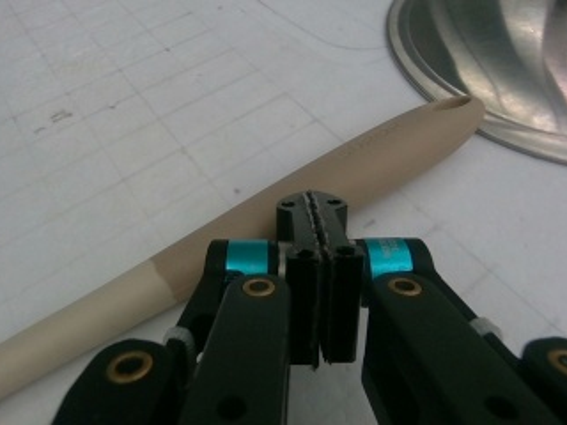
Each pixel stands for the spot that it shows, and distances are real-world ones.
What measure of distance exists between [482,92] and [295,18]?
9.2 centimetres

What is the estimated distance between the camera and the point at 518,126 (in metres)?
0.138

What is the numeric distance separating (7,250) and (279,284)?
100mm

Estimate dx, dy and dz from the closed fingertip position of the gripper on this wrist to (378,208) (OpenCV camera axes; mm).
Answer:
(26, -8, 11)

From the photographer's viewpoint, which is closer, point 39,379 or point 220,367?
point 220,367

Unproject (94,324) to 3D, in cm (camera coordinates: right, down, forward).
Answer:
(-4.5, 2.7, 9.1)

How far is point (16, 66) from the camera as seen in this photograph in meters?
0.168

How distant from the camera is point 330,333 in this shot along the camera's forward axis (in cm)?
7.4

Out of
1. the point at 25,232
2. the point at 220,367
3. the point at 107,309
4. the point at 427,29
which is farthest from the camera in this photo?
the point at 427,29

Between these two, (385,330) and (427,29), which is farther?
(427,29)

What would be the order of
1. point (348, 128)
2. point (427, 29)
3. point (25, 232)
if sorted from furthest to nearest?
1. point (427, 29)
2. point (348, 128)
3. point (25, 232)

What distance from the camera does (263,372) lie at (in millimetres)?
48

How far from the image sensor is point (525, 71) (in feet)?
0.493

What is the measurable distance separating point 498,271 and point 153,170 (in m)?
0.114

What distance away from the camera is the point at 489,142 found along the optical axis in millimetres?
139

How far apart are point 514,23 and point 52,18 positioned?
21.7cm

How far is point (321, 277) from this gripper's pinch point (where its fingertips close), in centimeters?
4.1

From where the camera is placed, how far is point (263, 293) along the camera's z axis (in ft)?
0.207

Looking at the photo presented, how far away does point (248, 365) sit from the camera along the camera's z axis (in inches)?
1.91

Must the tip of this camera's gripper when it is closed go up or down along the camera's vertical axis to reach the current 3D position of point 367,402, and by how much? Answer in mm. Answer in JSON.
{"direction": "down", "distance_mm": 40}

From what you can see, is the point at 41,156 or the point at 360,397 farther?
the point at 41,156

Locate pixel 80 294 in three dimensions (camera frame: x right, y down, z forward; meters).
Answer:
(-0.059, 0.024, 0.109)

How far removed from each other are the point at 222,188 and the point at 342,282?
2.74 inches

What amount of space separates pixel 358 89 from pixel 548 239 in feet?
0.278

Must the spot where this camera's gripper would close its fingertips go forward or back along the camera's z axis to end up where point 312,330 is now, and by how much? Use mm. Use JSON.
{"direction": "back", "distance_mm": 40}

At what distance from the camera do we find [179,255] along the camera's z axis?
9.4cm

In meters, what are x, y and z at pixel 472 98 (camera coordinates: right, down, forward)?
(0.063, -0.038, 0.130)
